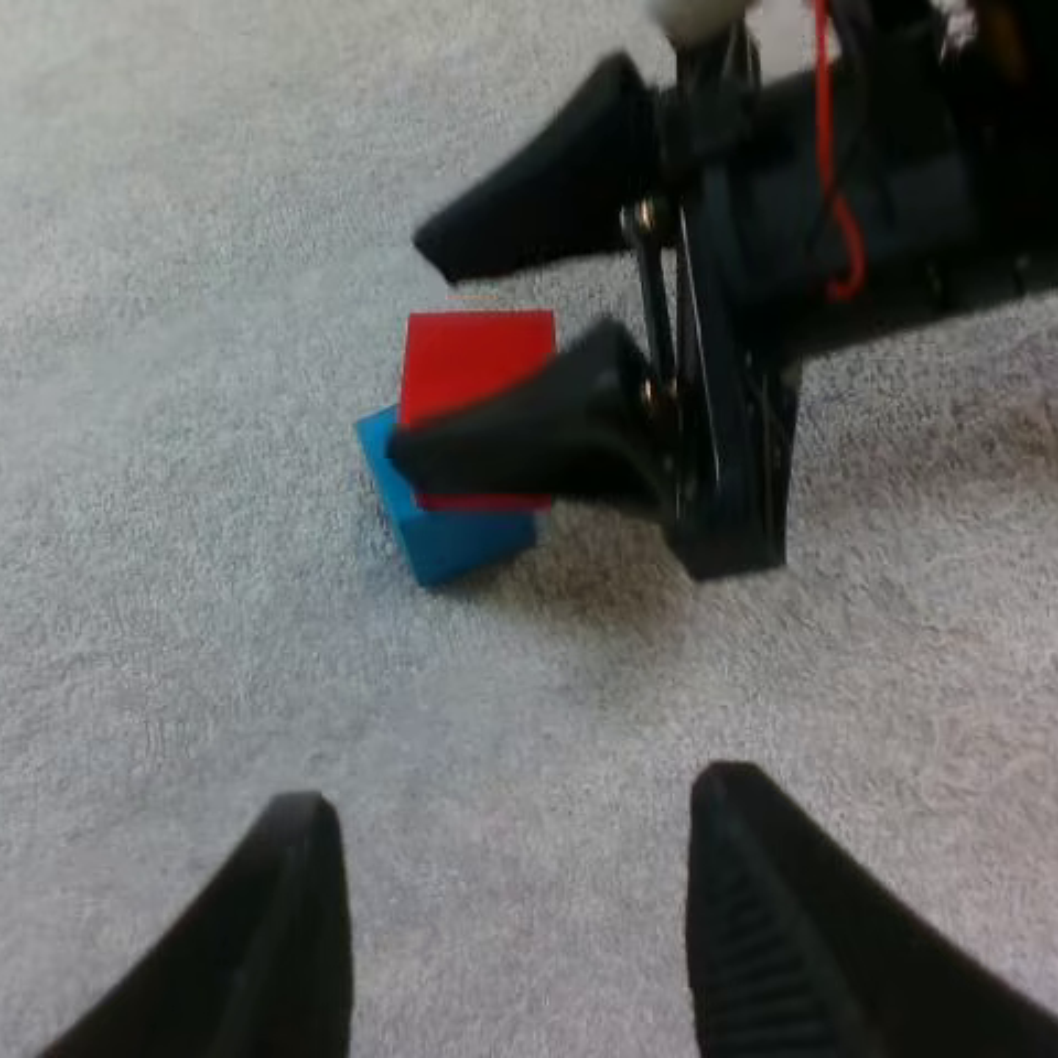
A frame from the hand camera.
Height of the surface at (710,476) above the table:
9.9 centimeters.
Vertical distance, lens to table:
33.4 centimeters.
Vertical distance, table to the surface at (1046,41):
15.1 centimeters.
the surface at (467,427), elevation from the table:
8.9 centimeters.
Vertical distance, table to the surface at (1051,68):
14.7 centimeters.
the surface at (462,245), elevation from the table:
6.8 centimeters.
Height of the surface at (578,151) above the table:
10.1 centimeters.
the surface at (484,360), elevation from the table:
7.0 centimeters.
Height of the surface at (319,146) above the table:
0.0 centimeters.
